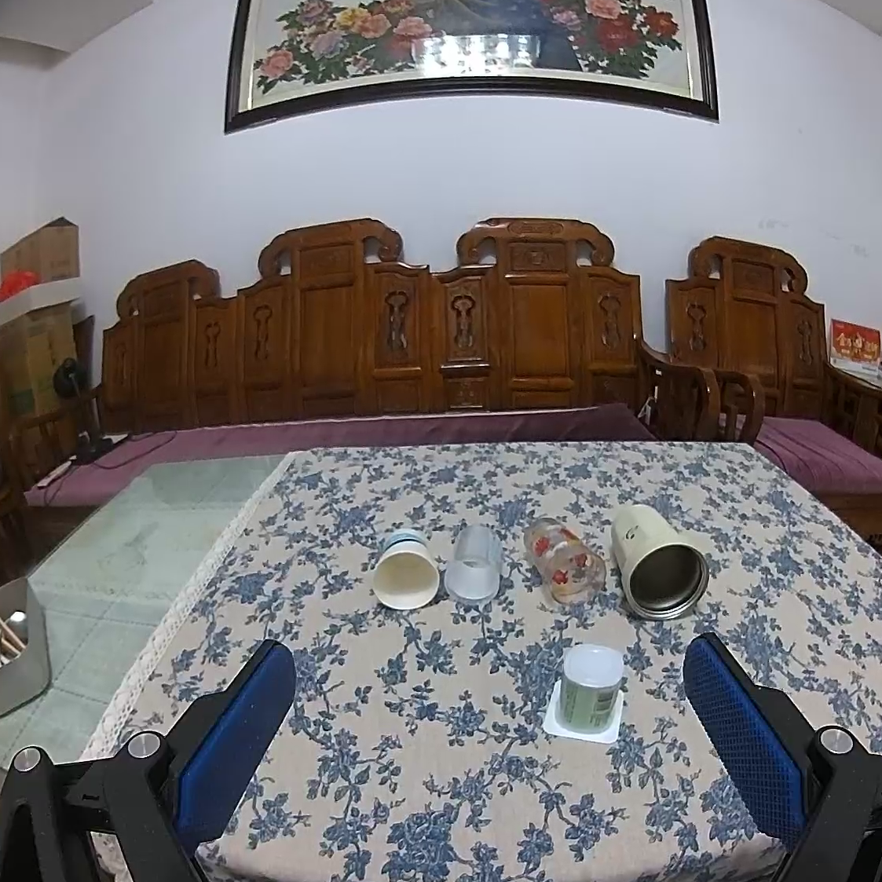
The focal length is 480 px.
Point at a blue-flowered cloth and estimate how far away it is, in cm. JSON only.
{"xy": [461, 764], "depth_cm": 33.6}
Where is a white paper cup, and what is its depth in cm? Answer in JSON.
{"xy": [406, 574], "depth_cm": 50.0}
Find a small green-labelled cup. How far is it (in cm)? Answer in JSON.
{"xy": [591, 689], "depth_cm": 33.6}
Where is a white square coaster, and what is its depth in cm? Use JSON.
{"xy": [559, 727], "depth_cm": 36.8}
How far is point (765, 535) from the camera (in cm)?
62.8
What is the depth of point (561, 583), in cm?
51.2
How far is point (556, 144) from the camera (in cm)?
129.8
